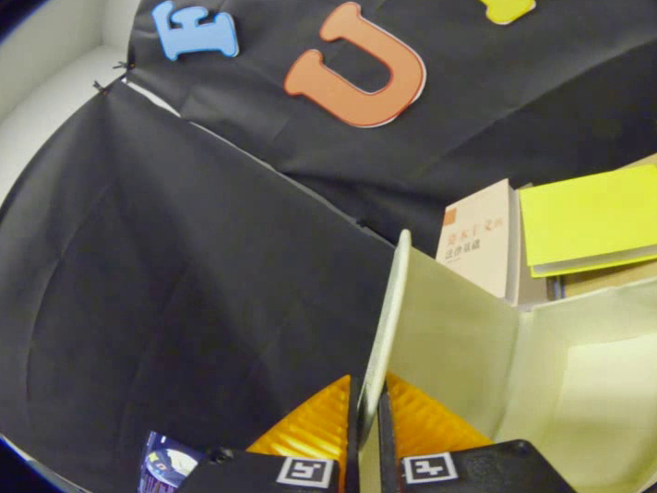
Question: How much distance separates the camera from the paler book at (479, 240)? Roughly is fine.
Answer: roughly 46 centimetres

Question: Tell me which of the yellow book at (601, 217) and the spot at pixel (316, 332) sits nearer to the lens.
Answer: the yellow book at (601, 217)

Question: quick check: the spot at pixel (244, 187) or the spot at pixel (545, 343) closer to cam?
Answer: the spot at pixel (545, 343)

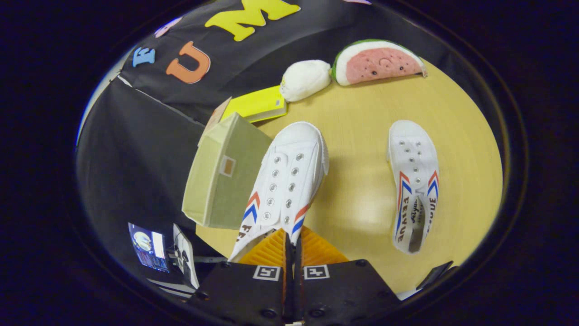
Question: How much distance separates the camera from the white fluffy toy at (305, 79)? Roughly is fine.
Answer: roughly 34 centimetres

Question: Tell me which of the counter at (362, 190) and the white shoe at (282, 180) sits nearer to the lens.
Answer: the white shoe

Question: quick check: the yellow book at (258, 105) or the storage box at (224, 176) closer to cam?
Answer: the storage box

